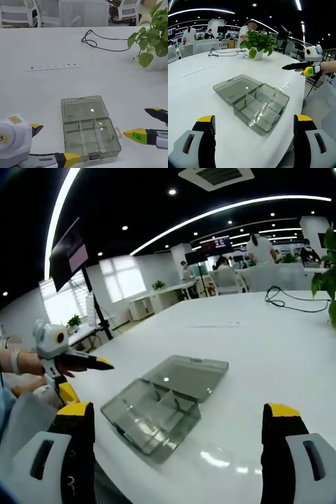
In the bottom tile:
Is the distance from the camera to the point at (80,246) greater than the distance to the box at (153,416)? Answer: Yes.
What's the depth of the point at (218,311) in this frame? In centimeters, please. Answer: 74.5
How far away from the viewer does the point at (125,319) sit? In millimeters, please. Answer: 5130
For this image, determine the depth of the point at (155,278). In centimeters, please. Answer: 587.3
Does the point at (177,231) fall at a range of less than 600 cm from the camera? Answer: Yes.
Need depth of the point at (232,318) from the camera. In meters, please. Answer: 0.589
